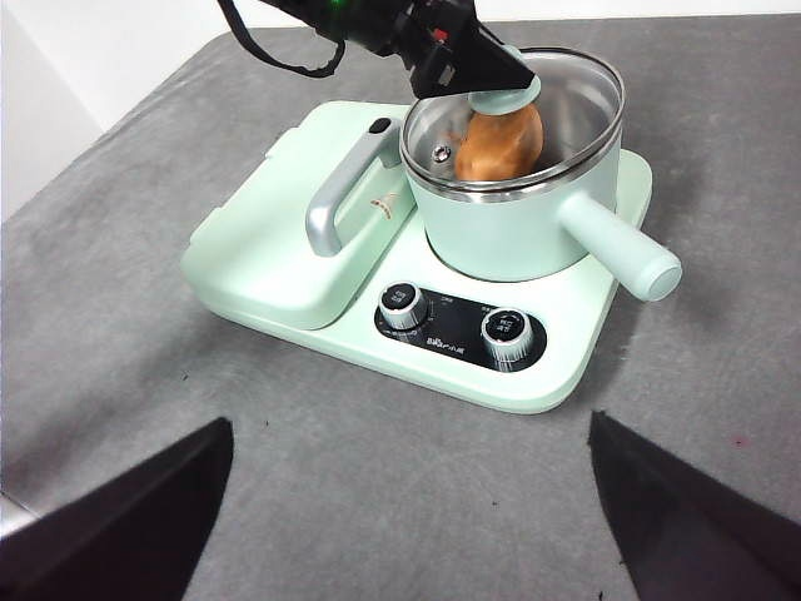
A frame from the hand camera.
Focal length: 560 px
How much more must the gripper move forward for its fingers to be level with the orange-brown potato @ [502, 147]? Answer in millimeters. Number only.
316
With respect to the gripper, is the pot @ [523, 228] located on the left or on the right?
right
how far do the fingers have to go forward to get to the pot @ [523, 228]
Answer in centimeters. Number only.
26.6
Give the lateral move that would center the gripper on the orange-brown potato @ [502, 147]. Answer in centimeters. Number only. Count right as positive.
6.6
